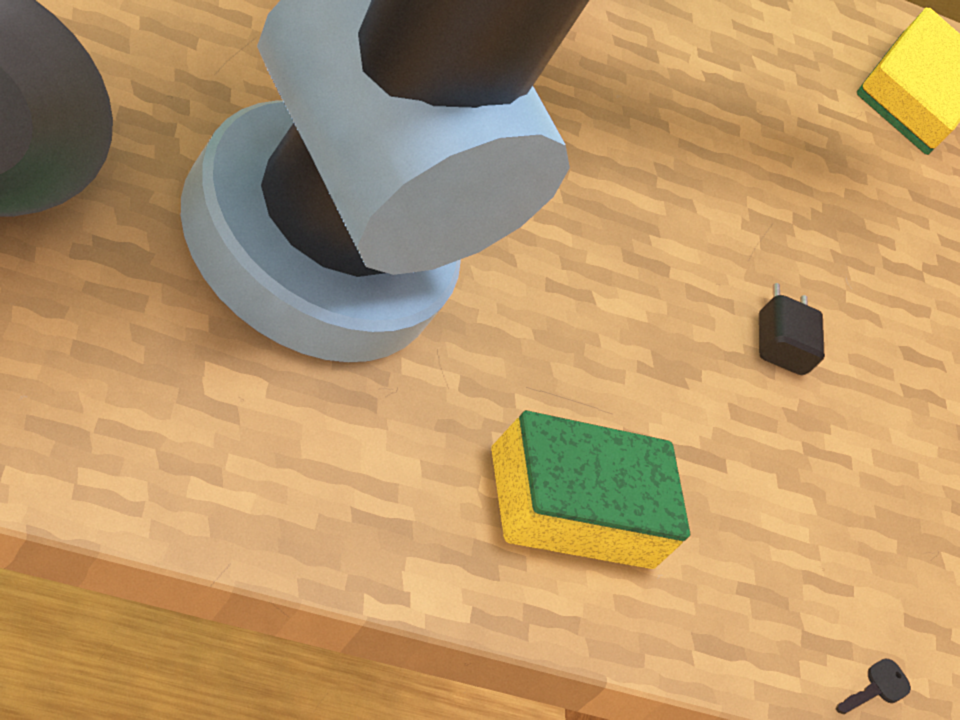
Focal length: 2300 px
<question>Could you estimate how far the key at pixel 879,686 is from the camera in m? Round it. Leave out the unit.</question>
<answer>1.2</answer>
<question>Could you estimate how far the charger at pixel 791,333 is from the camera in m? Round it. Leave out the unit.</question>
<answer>1.3</answer>
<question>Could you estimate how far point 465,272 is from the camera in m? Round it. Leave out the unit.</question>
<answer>1.2</answer>
